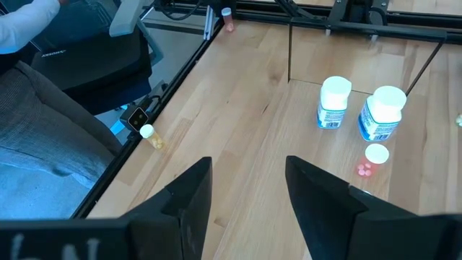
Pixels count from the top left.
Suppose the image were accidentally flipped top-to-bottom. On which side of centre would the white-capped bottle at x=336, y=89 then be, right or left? right
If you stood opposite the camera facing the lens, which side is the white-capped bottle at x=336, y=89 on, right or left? left
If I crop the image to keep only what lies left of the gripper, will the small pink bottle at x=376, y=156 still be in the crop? no
